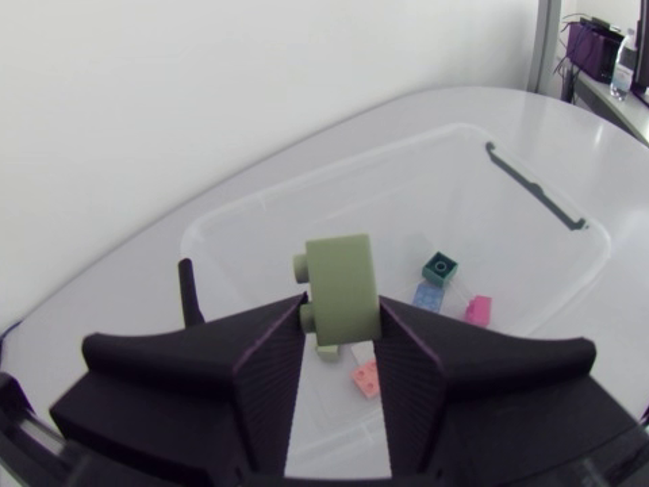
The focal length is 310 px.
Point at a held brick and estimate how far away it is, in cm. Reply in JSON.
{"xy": [341, 287], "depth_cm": 9.2}
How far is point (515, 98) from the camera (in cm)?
68.0
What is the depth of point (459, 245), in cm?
34.8
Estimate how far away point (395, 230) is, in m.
0.303
